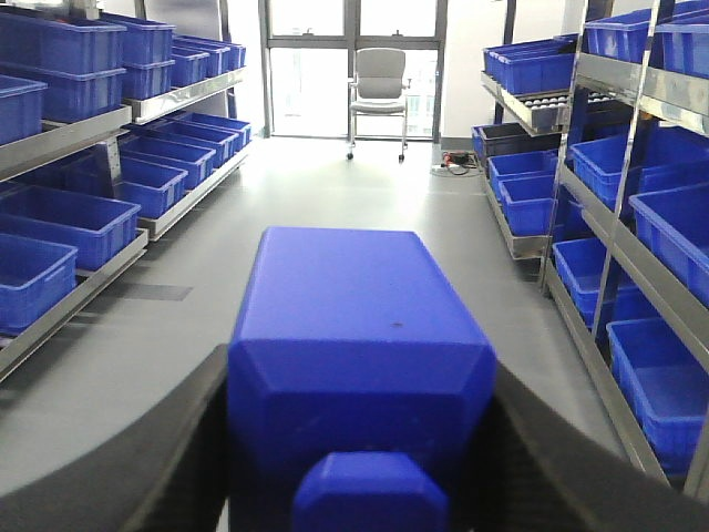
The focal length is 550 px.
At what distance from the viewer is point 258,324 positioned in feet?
0.306

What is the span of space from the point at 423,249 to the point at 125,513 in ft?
0.402

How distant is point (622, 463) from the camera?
0.078m

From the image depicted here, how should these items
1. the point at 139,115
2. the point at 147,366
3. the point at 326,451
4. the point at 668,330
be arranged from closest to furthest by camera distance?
1. the point at 326,451
2. the point at 668,330
3. the point at 147,366
4. the point at 139,115

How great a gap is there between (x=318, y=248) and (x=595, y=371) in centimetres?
171.6

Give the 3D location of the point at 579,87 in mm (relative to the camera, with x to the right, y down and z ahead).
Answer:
(836, -594, 2039)

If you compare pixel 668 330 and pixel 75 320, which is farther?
pixel 75 320

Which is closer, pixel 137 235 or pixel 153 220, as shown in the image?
pixel 137 235

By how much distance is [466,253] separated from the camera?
2826 mm

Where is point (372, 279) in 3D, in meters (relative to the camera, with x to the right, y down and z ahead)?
(0.004, 0.007, 0.116)

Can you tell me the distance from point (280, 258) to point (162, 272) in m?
2.622

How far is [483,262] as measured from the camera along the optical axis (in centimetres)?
271.9

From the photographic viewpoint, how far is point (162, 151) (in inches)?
130.29

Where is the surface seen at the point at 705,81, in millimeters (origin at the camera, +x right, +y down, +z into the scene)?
(710, -336, 1115)

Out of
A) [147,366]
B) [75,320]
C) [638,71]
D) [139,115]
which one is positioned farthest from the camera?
[139,115]

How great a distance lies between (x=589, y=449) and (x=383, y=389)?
31mm

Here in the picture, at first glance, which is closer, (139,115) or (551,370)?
(551,370)

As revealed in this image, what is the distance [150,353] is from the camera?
1955 mm

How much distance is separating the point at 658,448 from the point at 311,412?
141.6cm

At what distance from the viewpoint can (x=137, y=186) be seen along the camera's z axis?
2549 mm

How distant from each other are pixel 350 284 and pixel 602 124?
2315mm

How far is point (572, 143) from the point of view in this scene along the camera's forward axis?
83.87 inches

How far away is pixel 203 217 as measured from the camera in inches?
130.11
